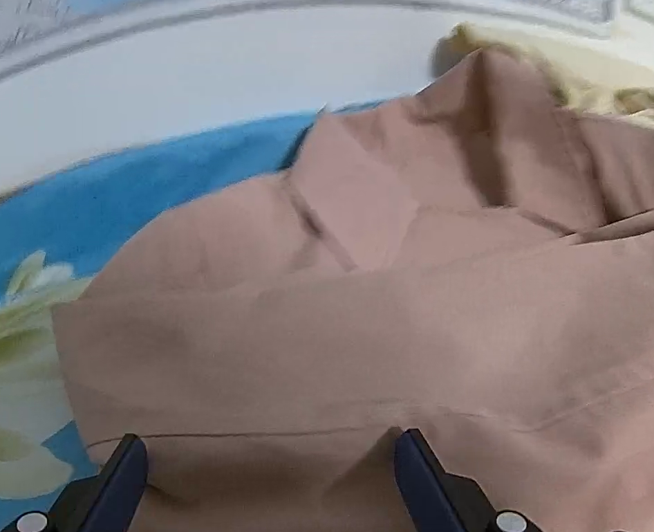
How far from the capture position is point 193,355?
0.459 ft

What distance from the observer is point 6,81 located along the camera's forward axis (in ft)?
0.743

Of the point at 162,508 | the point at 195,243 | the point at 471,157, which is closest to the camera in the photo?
the point at 162,508

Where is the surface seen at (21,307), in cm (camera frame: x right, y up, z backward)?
(-19.4, -2.0, -22.2)

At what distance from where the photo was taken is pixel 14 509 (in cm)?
12.7

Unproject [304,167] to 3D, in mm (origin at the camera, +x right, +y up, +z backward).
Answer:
(-12, 60, -254)

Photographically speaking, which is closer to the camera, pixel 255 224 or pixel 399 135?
pixel 255 224

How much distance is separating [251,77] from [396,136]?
11.4 centimetres

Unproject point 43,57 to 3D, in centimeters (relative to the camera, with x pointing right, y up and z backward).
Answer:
(-19.0, 16.0, -22.9)

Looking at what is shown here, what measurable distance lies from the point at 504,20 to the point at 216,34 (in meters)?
0.241

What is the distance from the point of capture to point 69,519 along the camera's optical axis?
62 mm

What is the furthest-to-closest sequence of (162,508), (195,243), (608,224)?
(608,224) → (195,243) → (162,508)

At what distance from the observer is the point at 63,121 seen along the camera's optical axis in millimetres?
263

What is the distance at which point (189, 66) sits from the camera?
0.902 feet

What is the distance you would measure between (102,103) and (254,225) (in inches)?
6.36

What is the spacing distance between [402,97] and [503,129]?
0.084m

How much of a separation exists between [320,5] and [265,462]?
29.7 centimetres

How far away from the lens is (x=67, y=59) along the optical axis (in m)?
0.238

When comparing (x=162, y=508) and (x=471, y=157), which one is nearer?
(x=162, y=508)

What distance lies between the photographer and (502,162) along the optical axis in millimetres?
262

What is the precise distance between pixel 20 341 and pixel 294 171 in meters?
0.195

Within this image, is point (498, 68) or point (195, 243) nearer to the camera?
point (195, 243)

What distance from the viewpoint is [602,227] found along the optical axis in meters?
0.237
